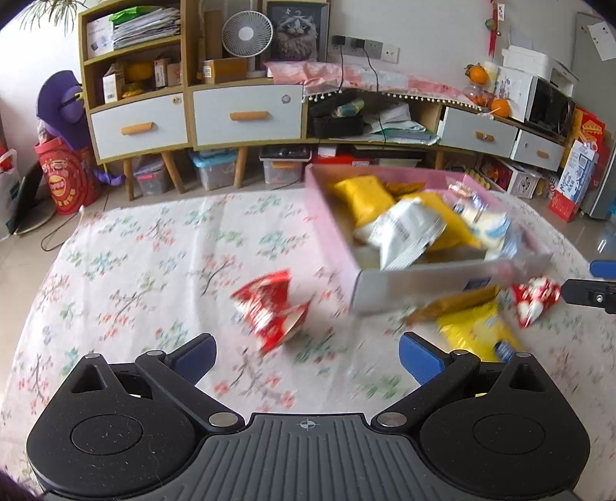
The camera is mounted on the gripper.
What's the distance to point 482,103 from the camera position?
A) 106.5 centimeters B) 33.5 centimeters C) 189.9 centimeters D) 59.8 centimeters
A
In this picture, how far from the camera is point 421,408?
A) 1.6 centimeters B) 3.2 centimeters C) 12.7 centimeters D) 6.3 centimeters
D
Which one is less deep in the scene, point 459,237 or point 293,60?
A) point 459,237 B) point 293,60
A
Tell me the distance between point 255,379 and point 459,237.
A) 13.8 centimeters B) 37.2 centimeters C) 22.6 centimeters
C
distance from camera to point 169,185?
A) 102.4 centimeters B) 180.0 centimeters
A
Compute the depth of point 255,379 in camera coordinates.
A) 40.8 centimeters B) 18.8 centimeters
B
How far is point 135,221 from me, looking through this camera?
A) 31.9 centimeters B) 67.4 centimeters
A
